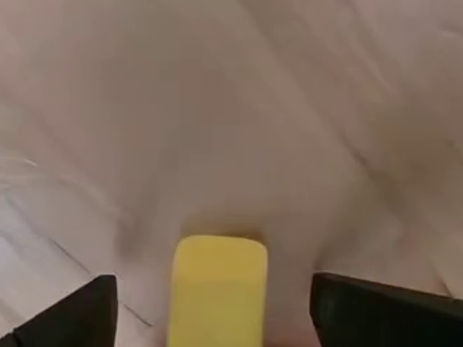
Sideways, where's the yellow block at 216,346 compared to the fingertips in centimeters? Leave out the unit. Use signs: + is left.
0.2
Tell me how far into the scene the yellow block at 216,346 sits, measured from the camera. In centimeters, please. Leave out the unit.
9.9
